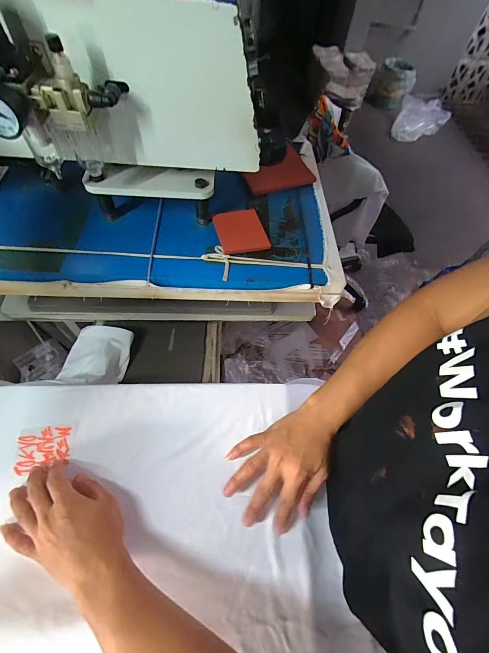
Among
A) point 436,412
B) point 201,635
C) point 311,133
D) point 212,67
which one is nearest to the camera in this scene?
point 436,412

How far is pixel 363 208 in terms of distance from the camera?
109.3 centimetres

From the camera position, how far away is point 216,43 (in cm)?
30.6

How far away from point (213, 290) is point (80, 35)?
30.3 cm

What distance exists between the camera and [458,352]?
231 mm

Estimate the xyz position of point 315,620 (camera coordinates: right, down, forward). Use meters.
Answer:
(0.085, 0.349, 0.330)

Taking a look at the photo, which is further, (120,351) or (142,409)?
(120,351)

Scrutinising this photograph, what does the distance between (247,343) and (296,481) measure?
1062 millimetres

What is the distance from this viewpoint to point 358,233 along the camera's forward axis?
1.18 meters

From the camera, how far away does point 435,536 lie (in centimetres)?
17.9

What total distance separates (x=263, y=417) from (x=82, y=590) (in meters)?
0.28

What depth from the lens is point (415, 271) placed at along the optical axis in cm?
188.4

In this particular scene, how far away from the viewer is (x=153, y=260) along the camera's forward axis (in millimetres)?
444

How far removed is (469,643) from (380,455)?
132 millimetres

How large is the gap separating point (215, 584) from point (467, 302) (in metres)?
0.44

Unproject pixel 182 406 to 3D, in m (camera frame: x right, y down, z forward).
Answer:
(-0.097, 0.125, 0.445)

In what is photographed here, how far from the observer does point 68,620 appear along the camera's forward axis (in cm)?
31.6

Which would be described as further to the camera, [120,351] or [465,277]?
[120,351]

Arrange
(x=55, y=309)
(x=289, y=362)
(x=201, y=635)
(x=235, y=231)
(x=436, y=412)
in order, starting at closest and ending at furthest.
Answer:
(x=436, y=412)
(x=201, y=635)
(x=235, y=231)
(x=55, y=309)
(x=289, y=362)

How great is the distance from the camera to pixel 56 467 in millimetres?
392

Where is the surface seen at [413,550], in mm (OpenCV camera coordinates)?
(117, 155, 192)

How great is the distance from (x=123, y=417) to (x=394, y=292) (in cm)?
175.7

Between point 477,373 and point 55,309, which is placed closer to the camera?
point 477,373
